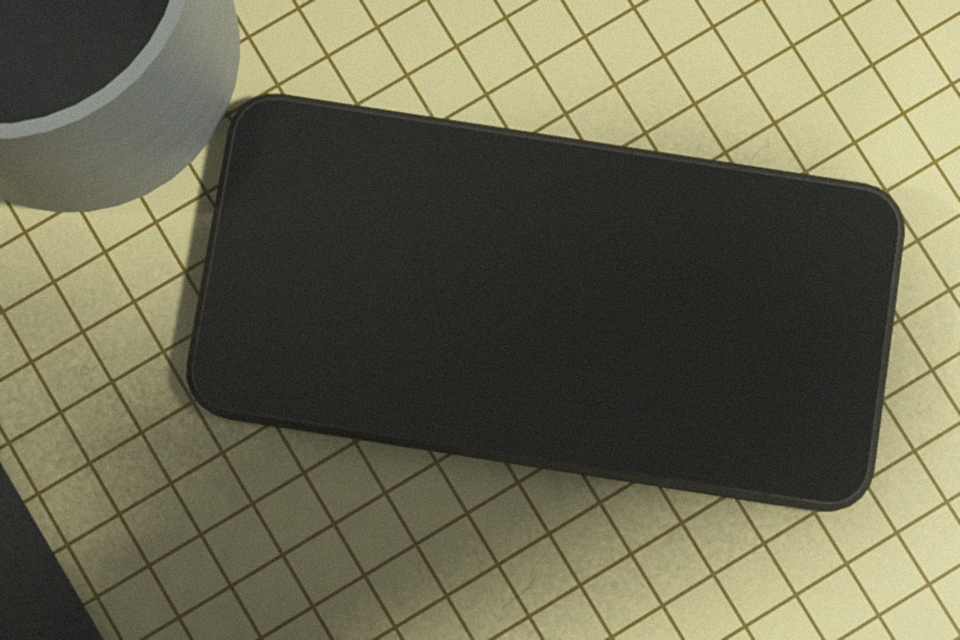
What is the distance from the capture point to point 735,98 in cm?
46.5

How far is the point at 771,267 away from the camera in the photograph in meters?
0.451

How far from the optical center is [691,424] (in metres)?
0.447

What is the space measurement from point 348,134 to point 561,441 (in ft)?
0.283

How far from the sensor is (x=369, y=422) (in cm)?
44.6

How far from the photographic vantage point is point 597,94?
46.5 cm

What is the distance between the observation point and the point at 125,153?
0.423 m

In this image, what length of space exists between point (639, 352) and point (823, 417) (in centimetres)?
4.4

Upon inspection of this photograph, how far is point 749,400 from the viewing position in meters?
0.447

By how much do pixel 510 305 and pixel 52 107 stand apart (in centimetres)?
11.7

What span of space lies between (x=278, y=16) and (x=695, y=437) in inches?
5.51

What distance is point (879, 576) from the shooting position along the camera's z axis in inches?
17.72

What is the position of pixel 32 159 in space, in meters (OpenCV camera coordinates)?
(-0.092, -0.033, 0.405)

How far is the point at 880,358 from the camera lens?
449mm

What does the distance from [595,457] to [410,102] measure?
0.311ft

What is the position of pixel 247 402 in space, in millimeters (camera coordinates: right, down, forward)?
(-53, 19, 447)

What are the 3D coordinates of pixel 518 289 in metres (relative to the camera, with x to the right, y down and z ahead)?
(0.009, -0.007, 0.451)

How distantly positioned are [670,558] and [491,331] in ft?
0.217
